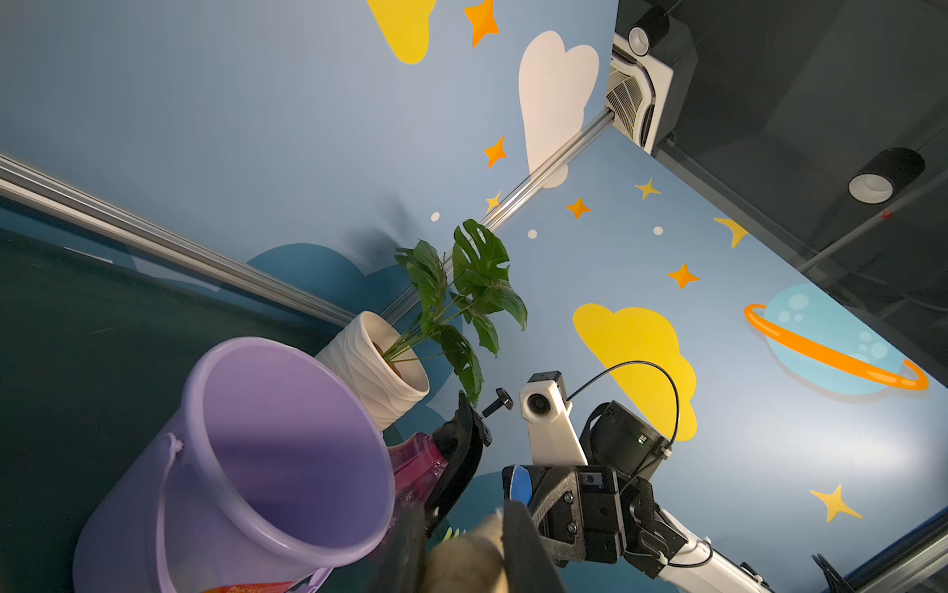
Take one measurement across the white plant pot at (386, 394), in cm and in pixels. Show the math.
Actual size ≈ 17.6 cm
Edge pixels: (342, 329), (411, 406)
Size in the image = √((411 - 342)² + (406 - 329)²) = 103 px
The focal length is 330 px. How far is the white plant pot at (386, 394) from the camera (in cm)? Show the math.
Depth = focal length × actual size / size in the image = 330 × 17.6 / 103 = 56.4 cm
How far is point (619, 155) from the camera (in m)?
0.799
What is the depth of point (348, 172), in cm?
56.0
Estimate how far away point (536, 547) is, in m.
0.069
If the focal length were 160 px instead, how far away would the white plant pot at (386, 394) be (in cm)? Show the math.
Depth = focal length × actual size / size in the image = 160 × 17.6 / 103 = 27.3 cm
